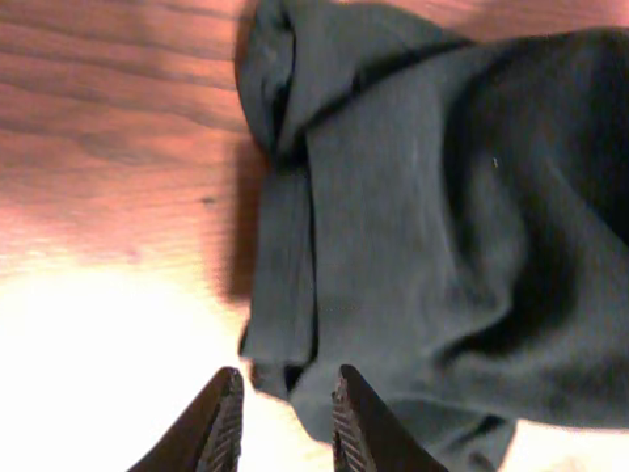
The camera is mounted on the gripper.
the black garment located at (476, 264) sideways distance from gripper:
3.6 in right
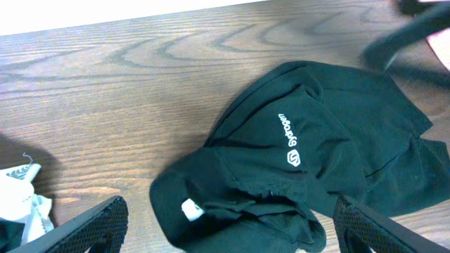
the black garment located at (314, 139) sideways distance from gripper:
5.5 in right
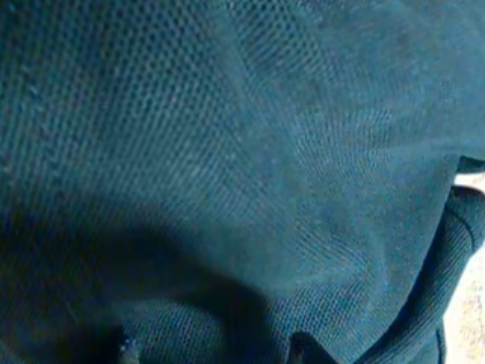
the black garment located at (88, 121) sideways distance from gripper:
0.7 in left
